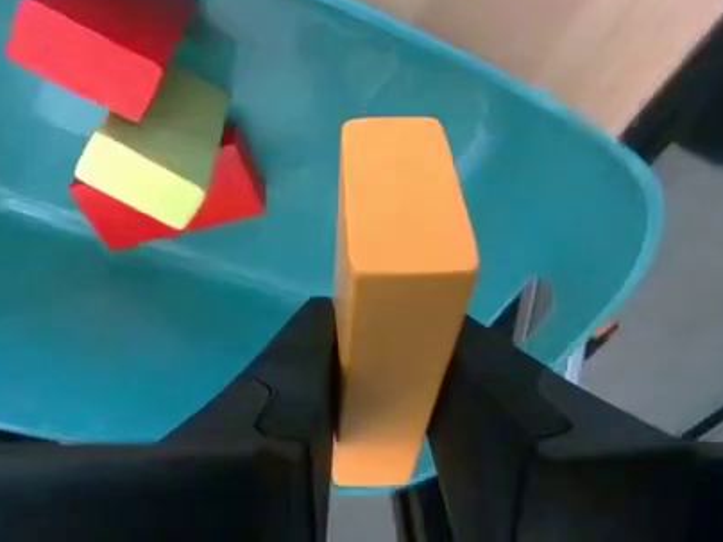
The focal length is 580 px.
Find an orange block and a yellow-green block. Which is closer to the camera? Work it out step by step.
Orange block: pixel (407, 244), depth ~ 6.4 cm
Yellow-green block: pixel (149, 160), depth ~ 15.2 cm
Depths: 6.4 < 15.2
Closer to the camera: orange block
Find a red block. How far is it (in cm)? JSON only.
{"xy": [101, 22], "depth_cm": 13.8}
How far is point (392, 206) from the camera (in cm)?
6.8
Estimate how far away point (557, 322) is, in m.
0.165
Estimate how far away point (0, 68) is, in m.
0.185
